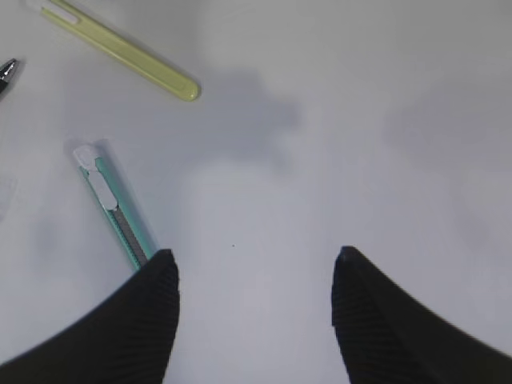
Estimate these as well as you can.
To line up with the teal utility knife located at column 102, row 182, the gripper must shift left.
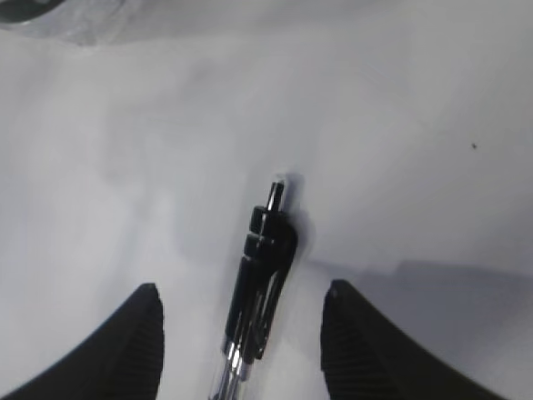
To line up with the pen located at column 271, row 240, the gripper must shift right.
